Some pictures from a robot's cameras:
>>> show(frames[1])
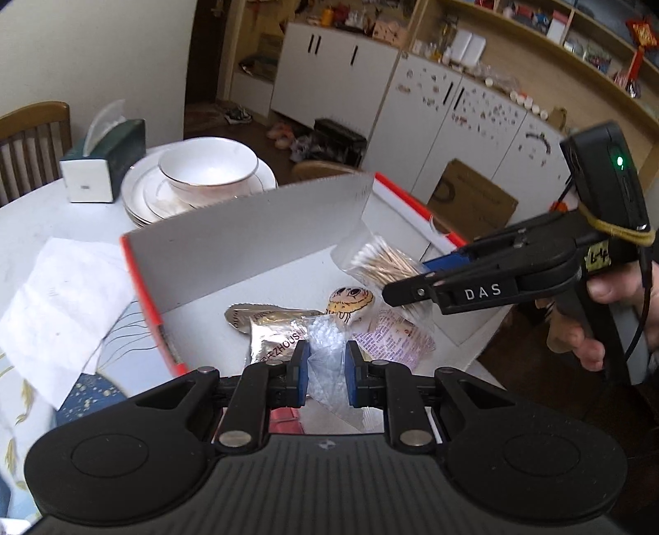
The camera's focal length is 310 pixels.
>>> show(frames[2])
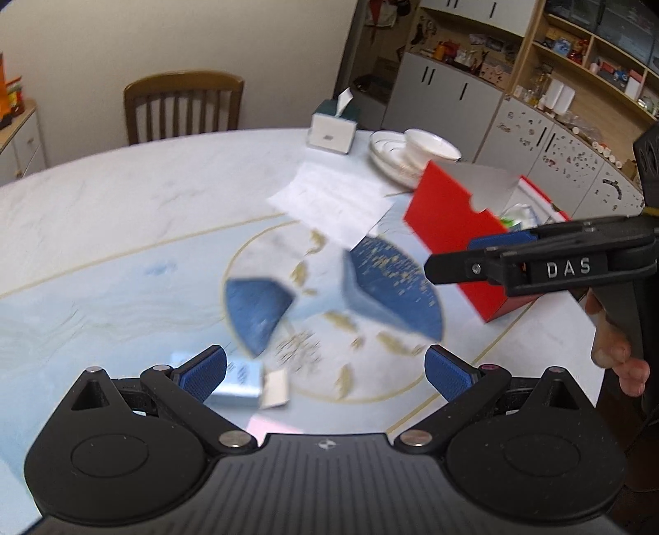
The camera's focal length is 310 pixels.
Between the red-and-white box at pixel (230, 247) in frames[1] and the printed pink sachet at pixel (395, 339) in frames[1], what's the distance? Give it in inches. 6.7
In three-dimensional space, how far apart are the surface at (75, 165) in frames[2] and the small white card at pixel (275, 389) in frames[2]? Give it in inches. 21.1
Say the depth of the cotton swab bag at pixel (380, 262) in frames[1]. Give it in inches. 9.5
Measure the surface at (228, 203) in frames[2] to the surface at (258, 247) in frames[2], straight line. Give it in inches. 3.9
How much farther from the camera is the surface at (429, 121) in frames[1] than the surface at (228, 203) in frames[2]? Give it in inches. 46.2
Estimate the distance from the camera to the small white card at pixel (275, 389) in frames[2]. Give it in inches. 8.7
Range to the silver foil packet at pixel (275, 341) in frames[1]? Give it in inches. 9.6
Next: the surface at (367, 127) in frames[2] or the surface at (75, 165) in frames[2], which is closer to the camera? surface at (75, 165) in frames[2]
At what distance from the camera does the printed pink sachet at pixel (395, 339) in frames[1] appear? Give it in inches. 10.4
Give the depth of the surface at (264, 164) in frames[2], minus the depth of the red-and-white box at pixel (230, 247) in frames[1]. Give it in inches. 8.4
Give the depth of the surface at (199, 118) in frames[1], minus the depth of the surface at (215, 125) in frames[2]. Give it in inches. 49.7
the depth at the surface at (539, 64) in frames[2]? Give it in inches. 56.1
